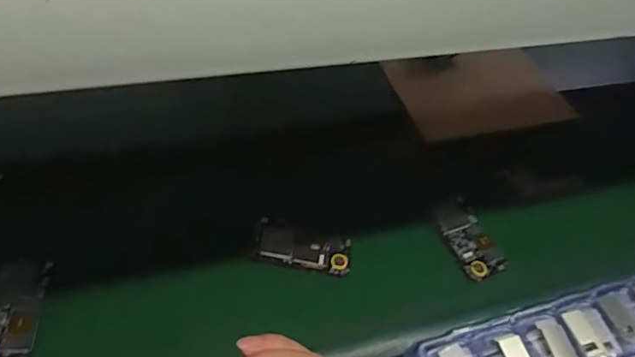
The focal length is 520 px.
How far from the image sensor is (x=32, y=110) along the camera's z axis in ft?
2.182

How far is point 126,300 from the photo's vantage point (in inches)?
25.68

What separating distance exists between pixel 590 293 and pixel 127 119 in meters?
0.574

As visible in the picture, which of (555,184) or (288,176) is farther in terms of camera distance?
(555,184)

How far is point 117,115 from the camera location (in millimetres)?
676

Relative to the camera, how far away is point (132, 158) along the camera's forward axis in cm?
67.9

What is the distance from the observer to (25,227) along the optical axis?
64.9 cm

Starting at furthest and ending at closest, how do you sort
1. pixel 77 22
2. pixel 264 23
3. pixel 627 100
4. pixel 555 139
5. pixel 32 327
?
pixel 627 100 > pixel 555 139 > pixel 32 327 > pixel 264 23 > pixel 77 22

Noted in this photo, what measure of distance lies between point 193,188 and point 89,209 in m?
0.135

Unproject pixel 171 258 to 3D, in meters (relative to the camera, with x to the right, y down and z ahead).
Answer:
(-0.192, 0.105, 0.671)

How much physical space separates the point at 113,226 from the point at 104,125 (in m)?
0.134

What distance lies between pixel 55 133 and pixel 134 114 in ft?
0.349

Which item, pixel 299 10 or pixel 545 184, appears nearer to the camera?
pixel 299 10

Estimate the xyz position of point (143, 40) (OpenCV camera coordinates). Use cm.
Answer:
(-6.8, -5.4, 20.2)

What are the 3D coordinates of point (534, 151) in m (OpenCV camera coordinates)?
(0.332, -0.040, 0.799)

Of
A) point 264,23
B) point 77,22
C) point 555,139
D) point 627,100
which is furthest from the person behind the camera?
point 627,100

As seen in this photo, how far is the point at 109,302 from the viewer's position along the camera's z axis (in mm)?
649

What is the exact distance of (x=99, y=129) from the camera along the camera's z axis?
67.8 cm

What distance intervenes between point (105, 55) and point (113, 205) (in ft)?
1.674

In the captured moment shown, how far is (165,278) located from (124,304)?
2.33 inches

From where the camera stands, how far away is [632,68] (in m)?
1.160

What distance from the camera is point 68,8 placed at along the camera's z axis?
0.183 meters

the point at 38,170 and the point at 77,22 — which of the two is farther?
the point at 38,170
